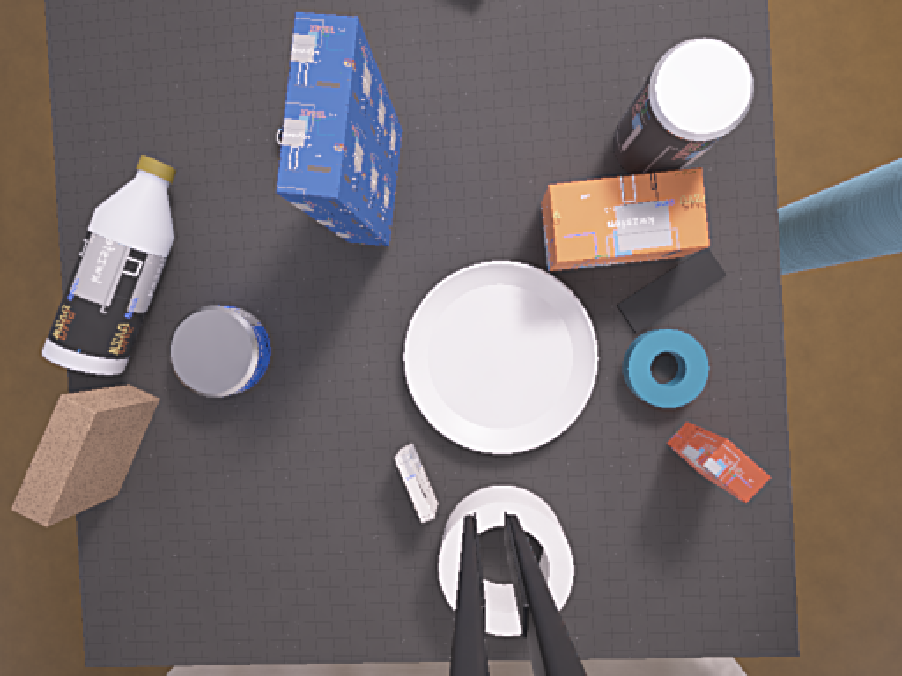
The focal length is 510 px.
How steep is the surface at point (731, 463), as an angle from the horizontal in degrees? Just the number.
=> 0
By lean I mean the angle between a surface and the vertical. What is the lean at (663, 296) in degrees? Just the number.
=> 90
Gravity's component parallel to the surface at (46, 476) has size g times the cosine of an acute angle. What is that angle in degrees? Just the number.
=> 90
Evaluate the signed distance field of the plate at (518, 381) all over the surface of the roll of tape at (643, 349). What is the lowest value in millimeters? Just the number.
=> 28
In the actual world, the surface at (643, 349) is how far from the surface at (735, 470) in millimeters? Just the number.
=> 122
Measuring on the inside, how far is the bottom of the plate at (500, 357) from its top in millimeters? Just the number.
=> 13
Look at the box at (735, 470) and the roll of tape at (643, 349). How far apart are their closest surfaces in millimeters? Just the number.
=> 21
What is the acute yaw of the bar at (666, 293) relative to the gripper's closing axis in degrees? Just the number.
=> 32
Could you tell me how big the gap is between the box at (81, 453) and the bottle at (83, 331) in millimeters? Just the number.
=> 15
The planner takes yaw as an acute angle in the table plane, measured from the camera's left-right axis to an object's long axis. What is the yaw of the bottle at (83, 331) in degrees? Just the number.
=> 68
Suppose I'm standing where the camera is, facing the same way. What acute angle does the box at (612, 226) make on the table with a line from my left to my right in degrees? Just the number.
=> 6
